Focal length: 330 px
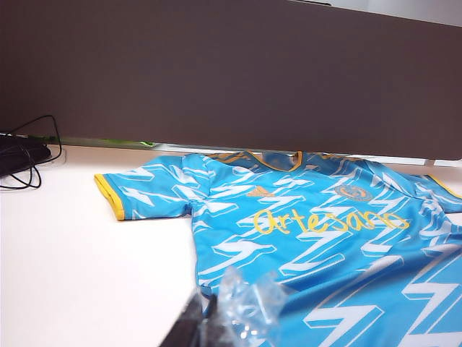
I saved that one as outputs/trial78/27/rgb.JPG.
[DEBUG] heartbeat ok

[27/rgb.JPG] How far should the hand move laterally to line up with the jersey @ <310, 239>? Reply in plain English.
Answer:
Laterally, the jersey @ <310, 239> lies away from the gripper tips by 11.4 centimeters right.
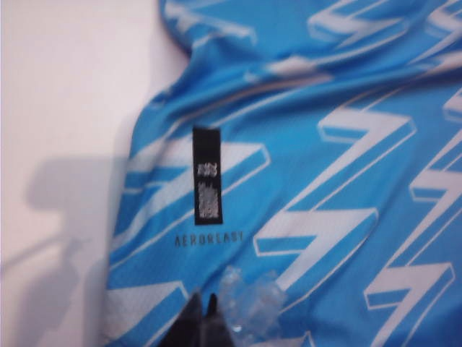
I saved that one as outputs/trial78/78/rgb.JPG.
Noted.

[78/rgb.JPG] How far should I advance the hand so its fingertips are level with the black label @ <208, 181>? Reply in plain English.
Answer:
The approach-axis offset between the TCP and the black label @ <208, 181> is 8.7 centimeters.
